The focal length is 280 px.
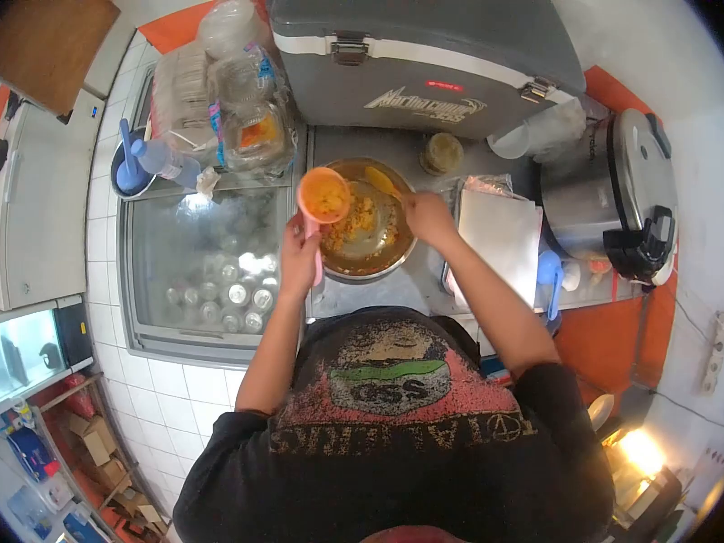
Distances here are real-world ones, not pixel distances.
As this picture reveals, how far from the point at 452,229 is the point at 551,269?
1.558ft

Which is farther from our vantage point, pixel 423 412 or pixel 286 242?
pixel 286 242

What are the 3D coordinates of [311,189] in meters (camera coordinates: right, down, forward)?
(-0.086, -0.141, 0.462)

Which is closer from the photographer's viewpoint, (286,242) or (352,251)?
(286,242)

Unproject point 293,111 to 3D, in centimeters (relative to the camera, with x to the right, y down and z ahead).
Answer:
(-14.3, -34.0, 50.7)

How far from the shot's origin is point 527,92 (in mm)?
318

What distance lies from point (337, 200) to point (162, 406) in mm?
2042

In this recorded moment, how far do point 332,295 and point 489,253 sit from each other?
0.40 m

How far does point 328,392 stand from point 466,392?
0.14 meters

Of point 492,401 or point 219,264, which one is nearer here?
point 492,401

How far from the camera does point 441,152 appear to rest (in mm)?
564

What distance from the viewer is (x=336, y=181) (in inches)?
19.02

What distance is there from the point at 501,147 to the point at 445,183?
0.22 meters

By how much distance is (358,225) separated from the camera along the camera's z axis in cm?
62.5

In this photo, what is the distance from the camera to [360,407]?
0.24 m

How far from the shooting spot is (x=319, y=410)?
0.24 m

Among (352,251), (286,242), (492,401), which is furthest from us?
(352,251)

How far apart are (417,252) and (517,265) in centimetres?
28.0

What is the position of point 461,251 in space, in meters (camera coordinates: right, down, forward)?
(0.148, -0.029, 0.398)

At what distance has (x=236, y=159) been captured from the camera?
49.9cm

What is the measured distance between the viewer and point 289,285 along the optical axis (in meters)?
0.44

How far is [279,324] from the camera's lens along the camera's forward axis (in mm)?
427

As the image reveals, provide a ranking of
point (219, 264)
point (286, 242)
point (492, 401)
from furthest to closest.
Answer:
point (219, 264) → point (286, 242) → point (492, 401)
